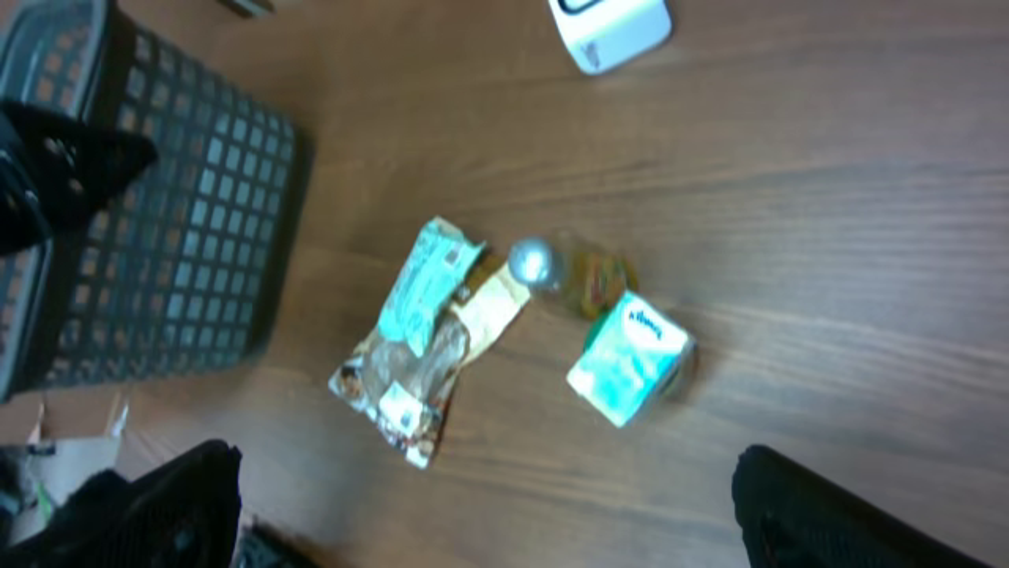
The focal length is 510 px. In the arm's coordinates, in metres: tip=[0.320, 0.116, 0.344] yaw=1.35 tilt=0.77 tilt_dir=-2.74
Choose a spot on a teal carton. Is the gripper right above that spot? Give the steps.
Teal carton: at (628, 365)
Going straight down, the gripper lands at: (725, 396)
Error right in the image ≈ -0.045 m
Error up in the image ≈ 0.022 m
Image right, in the arm's axes = (cos(yaw), sin(yaw)) = (cos(1.35), sin(1.35)) = (0.219, 0.976)
Image up, in the arm's axes = (-sin(yaw), cos(yaw)) = (-0.976, 0.219)
Move = error right × image right + error up × image up = -0.045 × (0.219, 0.976) + 0.022 × (-0.976, 0.219) = (-0.031, -0.039) m
New position = tip + move = (0.320, 0.116) + (-0.031, -0.039) = (0.289, 0.077) m
Distance to move = √((-0.031)² + (-0.039)²) = 0.050 m
Lined up (within 0.02 m)? 0.050 ≥ 0.02, so no
